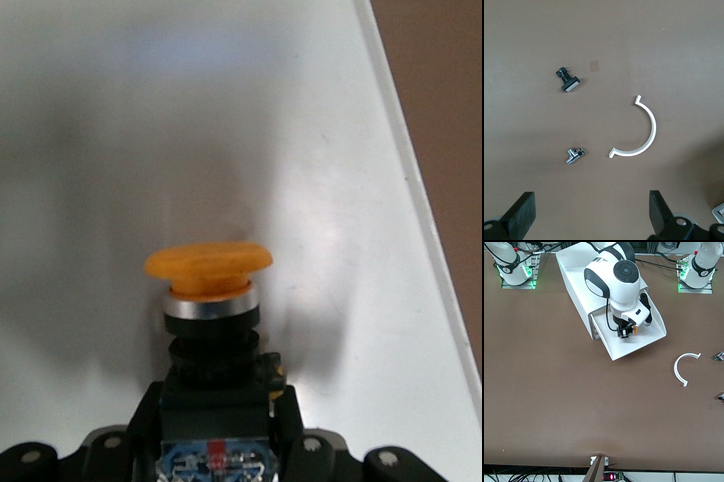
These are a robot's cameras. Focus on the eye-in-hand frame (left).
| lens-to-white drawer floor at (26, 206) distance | 16 cm |
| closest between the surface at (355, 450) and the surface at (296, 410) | the surface at (296, 410) |
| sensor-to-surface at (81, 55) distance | 16 cm |
